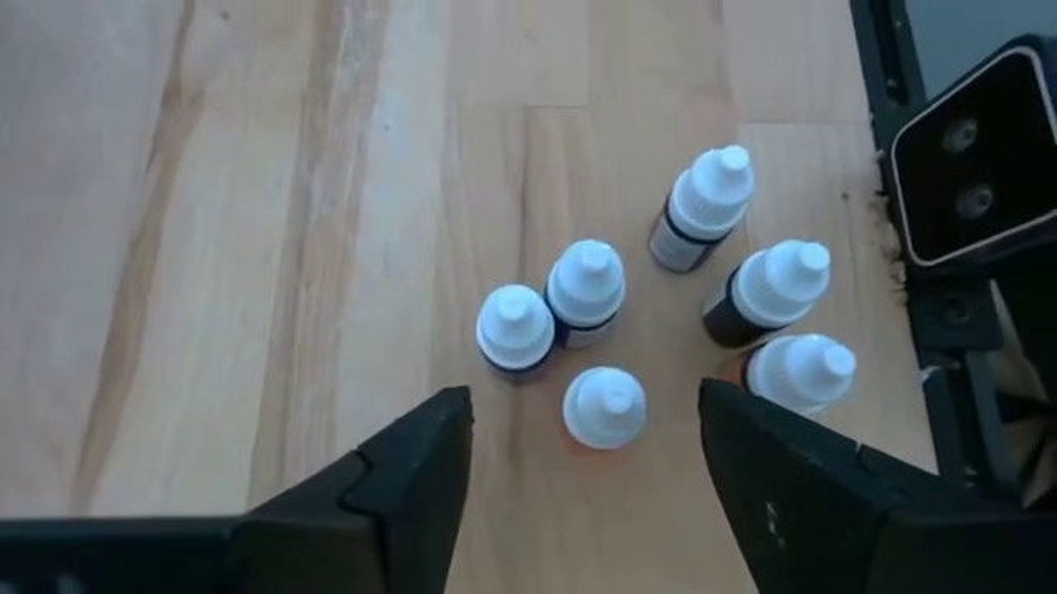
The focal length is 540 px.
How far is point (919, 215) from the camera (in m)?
0.14
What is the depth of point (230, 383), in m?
0.15
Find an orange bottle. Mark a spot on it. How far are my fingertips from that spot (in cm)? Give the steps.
Where the fingertips would meet: at (582, 396), depth ~ 11.0 cm
Orange bottle: at (606, 406), depth ~ 10.3 cm
Ahead = object depth - fingertip depth = 10.3 - 11.0 = -0.7 cm
Right of the fingertips ~ 0.4 cm
Down from the fingertips ~ 0.1 cm
Distance = sqrt(ahead**2 + right**2 + down**2) = sqrt((-0.7)**2 + 0.4**2 + 0.1**2) = 0.8 cm
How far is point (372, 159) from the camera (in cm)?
16.8
